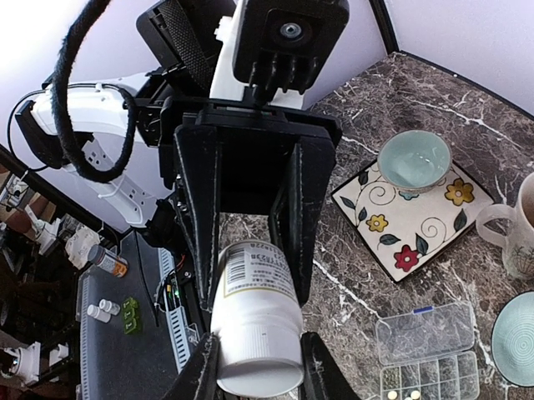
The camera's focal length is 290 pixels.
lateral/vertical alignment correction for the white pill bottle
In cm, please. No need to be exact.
left by 0 cm, up by 2 cm
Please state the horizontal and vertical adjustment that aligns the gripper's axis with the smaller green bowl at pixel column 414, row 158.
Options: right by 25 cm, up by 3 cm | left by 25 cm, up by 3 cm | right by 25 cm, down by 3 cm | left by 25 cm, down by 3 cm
right by 25 cm, down by 3 cm
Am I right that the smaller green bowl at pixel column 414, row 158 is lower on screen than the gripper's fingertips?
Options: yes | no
no
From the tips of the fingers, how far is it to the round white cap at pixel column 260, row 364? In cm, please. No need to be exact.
2 cm
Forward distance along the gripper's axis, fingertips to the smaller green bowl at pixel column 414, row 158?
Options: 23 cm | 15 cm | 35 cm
35 cm
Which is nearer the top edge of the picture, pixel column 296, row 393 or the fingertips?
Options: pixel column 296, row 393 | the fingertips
the fingertips
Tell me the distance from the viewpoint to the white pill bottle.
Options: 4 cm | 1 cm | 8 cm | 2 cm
8 cm
